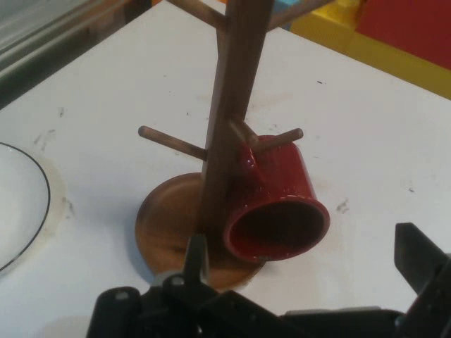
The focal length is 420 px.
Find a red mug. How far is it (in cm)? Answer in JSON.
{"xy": [277, 221], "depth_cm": 44.9}
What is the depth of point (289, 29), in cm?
103.7
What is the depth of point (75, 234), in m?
0.455
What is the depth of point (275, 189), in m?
0.366
